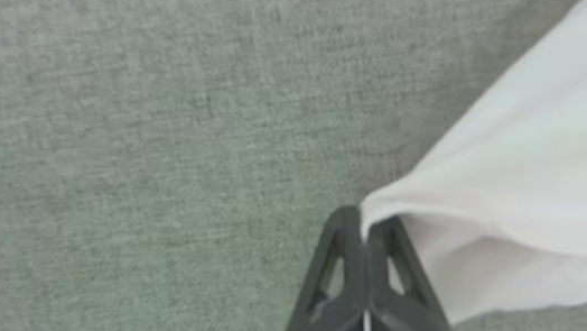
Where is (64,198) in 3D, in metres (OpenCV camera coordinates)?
(-0.049, 0.007, 0.125)

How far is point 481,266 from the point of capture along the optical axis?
0.099 m

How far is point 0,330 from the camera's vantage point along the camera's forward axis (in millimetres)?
132

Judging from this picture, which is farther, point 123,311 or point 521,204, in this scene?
point 123,311

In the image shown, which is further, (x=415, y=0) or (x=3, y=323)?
(x=3, y=323)

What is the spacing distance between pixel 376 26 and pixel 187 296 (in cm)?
7.0

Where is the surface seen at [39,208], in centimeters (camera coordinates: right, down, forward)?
(-5.4, 0.9, 12.6)

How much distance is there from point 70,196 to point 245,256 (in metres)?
0.040

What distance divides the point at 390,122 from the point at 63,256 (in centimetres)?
7.7

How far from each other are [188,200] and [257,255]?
18 mm

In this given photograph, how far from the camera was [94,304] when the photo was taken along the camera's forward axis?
128 millimetres

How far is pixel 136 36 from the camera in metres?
0.115

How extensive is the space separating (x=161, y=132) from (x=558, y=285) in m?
0.084

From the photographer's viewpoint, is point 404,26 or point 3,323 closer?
point 404,26

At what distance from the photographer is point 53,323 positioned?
0.130 m

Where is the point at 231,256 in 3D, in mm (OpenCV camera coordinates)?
(-13, 19, 120)

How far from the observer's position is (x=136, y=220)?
0.402 ft

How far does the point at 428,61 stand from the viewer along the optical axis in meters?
0.103

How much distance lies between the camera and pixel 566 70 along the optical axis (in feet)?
0.284

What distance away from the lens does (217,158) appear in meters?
0.116

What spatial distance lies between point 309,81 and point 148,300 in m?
0.060
